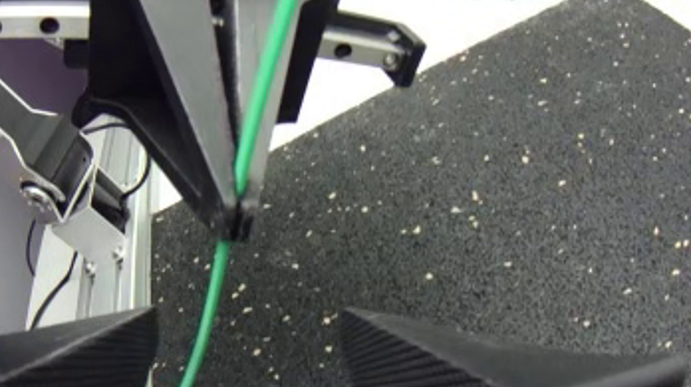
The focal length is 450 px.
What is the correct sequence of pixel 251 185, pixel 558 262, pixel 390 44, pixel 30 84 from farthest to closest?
1. pixel 30 84
2. pixel 558 262
3. pixel 390 44
4. pixel 251 185

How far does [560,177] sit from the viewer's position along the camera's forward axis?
0.998ft

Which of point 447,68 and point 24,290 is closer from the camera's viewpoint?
point 447,68

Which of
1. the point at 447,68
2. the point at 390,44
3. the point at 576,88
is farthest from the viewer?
the point at 447,68

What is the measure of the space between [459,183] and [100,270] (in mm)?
344

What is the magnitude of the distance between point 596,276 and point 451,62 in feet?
0.838

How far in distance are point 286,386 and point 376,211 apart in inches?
5.79

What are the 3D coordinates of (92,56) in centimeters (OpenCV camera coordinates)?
(-7.2, -4.1, 11.2)

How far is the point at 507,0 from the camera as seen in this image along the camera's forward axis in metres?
0.466

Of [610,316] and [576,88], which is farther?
[576,88]

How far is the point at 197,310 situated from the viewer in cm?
35.4

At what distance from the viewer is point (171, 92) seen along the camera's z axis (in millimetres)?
87

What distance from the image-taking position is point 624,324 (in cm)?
22.6

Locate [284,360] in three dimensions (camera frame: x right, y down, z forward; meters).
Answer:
(-0.039, 0.117, 0.299)

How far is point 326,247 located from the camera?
1.144ft

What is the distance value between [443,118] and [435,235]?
11.7cm

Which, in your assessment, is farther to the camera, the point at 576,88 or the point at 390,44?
the point at 576,88

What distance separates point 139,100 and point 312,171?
0.933ft

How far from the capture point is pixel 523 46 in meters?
0.401

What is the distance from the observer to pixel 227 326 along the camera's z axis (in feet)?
1.099

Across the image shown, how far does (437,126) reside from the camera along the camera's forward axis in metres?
0.382

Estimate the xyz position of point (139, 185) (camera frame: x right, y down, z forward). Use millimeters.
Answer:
(-216, -9, 444)

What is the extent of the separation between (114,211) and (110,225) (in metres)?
0.023
